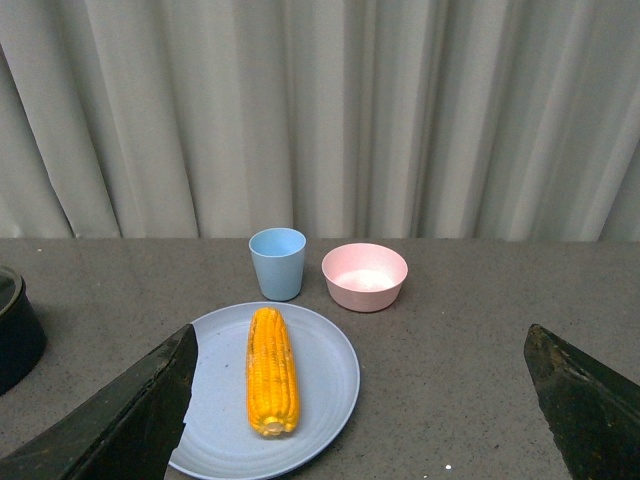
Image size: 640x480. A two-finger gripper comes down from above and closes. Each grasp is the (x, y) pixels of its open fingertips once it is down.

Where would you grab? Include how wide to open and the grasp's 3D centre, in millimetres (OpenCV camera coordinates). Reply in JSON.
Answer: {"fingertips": [[237, 375], [304, 366]], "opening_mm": 71, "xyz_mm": [-53, 135, 427]}

